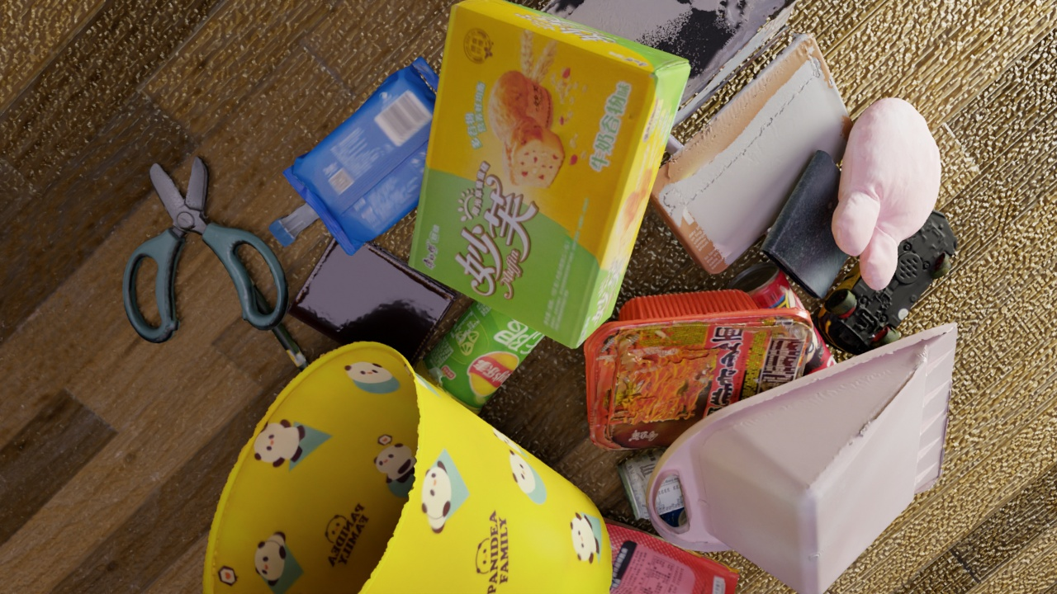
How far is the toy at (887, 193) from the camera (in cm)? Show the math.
Endpoints: (910, 103), (861, 278)
Actual span ~ 15.3 cm
Span in pixels = sqrt((910 - 861)**2 + (278 - 103)**2) = 182 px
Focal length ~ 760 px
Distance = focal length * actual span / span in pixels = 760 * 15.3 / 182 = 63.9 cm
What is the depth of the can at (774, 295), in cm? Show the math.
Endpoints: (746, 268), (830, 365)
Actual span ~ 12.0 cm
Span in pixels = sqrt((830 - 746)**2 + (365 - 268)**2) = 128 px
Distance = focal length * actual span / span in pixels = 760 * 12.0 / 128 = 71.2 cm
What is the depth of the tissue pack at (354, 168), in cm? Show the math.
Endpoints: (270, 230), (438, 81)
Actual span ~ 18.8 cm
Span in pixels = sqrt((438 - 270)**2 + (230 - 81)**2) = 225 px
Distance = focal length * actual span / span in pixels = 760 * 18.8 / 225 = 63.5 cm
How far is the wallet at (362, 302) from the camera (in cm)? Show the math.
Endpoints: (314, 267), (428, 338)
Actual span ~ 12.1 cm
Span in pixels = sqrt((428 - 314)**2 + (338 - 267)**2) = 134 px
Distance = focal length * actual span / span in pixels = 760 * 12.1 / 134 = 68.6 cm
